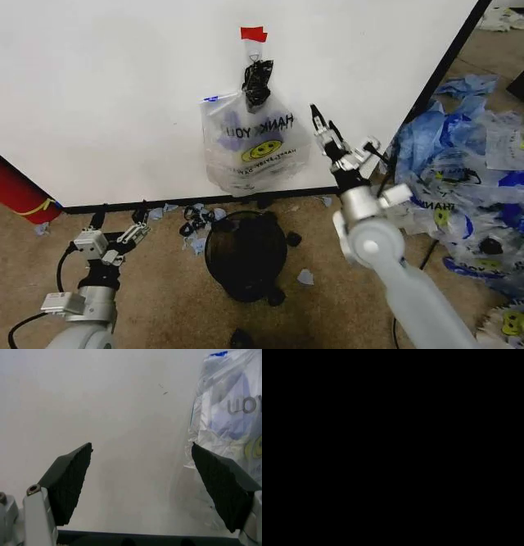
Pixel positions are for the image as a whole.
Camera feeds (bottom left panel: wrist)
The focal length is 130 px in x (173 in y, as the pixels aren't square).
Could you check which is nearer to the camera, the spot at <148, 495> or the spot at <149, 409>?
spot at <149, 409>

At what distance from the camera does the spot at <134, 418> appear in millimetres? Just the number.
369

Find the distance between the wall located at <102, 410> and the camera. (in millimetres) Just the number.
357

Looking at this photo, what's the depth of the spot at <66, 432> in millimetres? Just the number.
367

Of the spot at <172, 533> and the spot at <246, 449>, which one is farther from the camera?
spot at <172, 533>

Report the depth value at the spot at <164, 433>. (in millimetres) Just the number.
388

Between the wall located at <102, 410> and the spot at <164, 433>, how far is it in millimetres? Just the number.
182

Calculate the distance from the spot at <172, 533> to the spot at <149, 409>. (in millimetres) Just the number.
372

